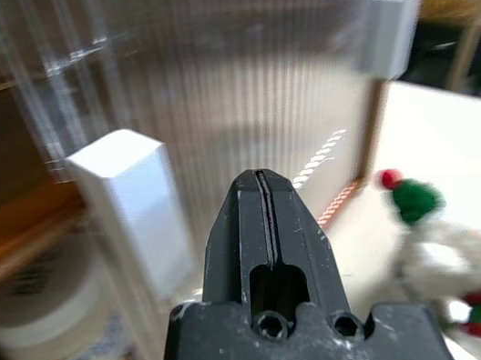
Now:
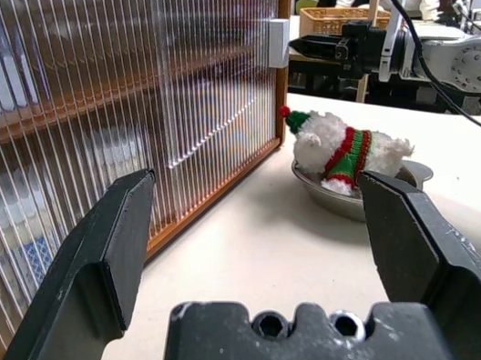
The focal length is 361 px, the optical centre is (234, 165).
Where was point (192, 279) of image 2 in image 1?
out of view
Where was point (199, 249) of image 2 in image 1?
out of view
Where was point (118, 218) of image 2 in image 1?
on the gripper
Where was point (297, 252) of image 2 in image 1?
out of view
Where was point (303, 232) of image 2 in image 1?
out of view
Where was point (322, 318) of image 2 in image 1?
on the gripper
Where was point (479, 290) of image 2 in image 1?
on the gripper
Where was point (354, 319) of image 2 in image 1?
on the gripper
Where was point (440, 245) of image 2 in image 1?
on the gripper
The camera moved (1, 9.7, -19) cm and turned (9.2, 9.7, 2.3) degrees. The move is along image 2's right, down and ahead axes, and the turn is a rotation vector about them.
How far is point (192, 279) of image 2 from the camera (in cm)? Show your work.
In image 1: out of view, so can't triangulate
Depth: about 32.1 cm
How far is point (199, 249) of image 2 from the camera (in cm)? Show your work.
In image 1: out of view, so can't triangulate
Depth: about 35.4 cm
